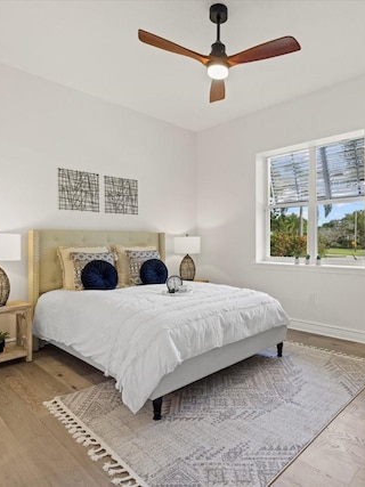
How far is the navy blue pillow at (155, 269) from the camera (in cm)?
373.0
